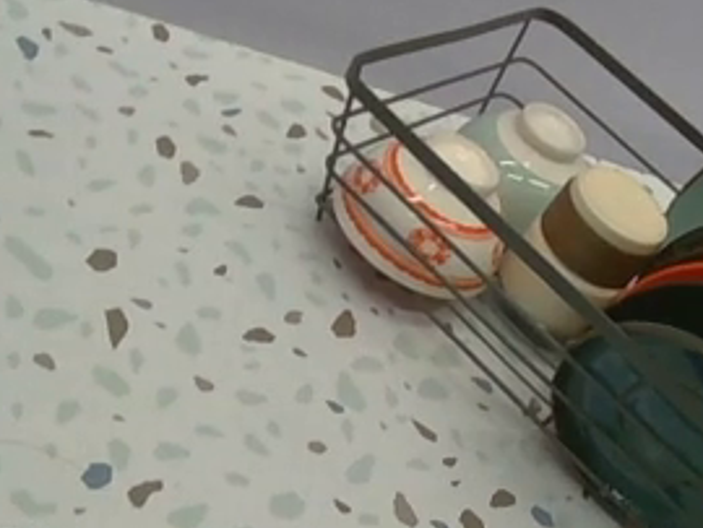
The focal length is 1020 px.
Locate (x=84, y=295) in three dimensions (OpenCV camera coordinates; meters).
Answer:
(-0.135, 0.017, 0.520)

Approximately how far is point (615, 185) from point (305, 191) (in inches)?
7.61

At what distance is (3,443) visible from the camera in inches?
17.32

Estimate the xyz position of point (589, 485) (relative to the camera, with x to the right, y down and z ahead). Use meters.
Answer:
(0.140, 0.130, 0.581)

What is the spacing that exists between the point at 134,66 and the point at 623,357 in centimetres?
36.9

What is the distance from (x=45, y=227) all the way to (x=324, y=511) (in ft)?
0.684

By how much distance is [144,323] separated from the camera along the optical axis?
0.524 metres

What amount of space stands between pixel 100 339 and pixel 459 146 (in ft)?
0.790

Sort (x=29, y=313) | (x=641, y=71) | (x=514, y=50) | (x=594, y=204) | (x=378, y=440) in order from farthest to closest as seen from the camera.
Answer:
(x=641, y=71)
(x=514, y=50)
(x=594, y=204)
(x=378, y=440)
(x=29, y=313)

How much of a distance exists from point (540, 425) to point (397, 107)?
11.55 inches

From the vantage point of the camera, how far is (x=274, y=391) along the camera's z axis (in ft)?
1.736

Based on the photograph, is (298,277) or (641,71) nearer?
(298,277)

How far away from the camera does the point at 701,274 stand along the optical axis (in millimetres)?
551

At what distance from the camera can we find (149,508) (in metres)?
0.448

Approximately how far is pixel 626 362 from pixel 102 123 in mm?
335

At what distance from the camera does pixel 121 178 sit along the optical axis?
0.594 meters

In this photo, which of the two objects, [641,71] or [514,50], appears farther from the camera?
[641,71]

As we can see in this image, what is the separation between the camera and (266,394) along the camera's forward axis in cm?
52.7

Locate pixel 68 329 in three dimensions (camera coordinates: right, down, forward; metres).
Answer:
(-0.138, 0.033, 0.501)

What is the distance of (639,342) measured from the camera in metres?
0.496

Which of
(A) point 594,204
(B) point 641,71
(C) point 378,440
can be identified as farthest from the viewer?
(B) point 641,71

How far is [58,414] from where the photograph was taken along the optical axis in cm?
46.3

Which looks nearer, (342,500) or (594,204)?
(342,500)
